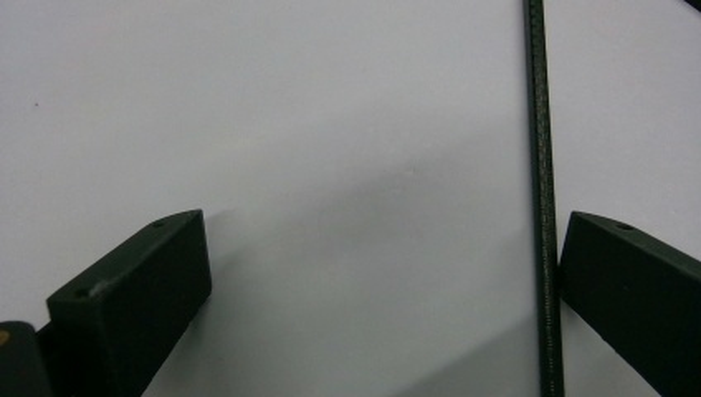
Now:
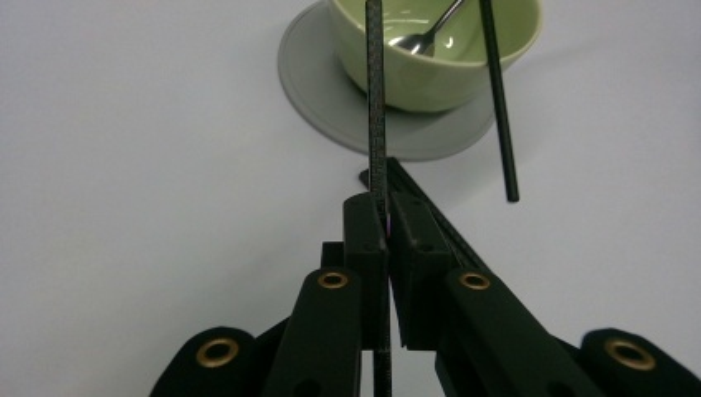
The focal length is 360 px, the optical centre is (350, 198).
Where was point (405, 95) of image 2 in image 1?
out of view
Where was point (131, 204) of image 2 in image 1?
out of view
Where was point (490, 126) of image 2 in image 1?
out of view
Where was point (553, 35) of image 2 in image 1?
out of view
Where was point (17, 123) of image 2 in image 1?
out of view
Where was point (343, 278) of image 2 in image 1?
on the gripper
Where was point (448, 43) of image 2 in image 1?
out of view
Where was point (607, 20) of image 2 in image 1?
out of view
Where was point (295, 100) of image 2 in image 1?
out of view
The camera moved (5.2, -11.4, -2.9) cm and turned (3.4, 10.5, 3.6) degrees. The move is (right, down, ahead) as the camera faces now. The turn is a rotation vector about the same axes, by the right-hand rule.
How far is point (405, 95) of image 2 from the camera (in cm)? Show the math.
Same point in image 1: out of view, so can't triangulate
Estimated depth ≈ 19.9 cm
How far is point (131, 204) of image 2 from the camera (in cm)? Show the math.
Same point in image 1: out of view, so can't triangulate
Estimated depth ≈ 18.8 cm
